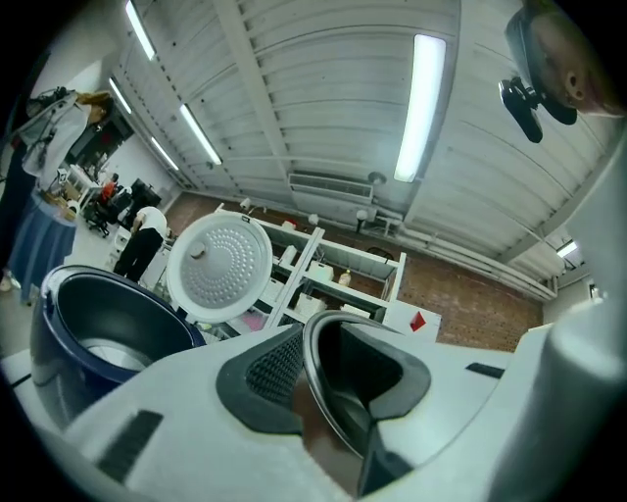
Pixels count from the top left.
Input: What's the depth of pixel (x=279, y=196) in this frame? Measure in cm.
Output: 307.0cm
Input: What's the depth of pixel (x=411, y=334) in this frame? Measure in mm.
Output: 1122mm
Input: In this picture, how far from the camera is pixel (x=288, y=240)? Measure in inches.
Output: 81.2in
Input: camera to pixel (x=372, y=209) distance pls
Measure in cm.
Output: 187.5cm
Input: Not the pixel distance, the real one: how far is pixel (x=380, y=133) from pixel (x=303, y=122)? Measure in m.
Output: 0.912m
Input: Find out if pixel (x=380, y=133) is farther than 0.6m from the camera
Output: Yes
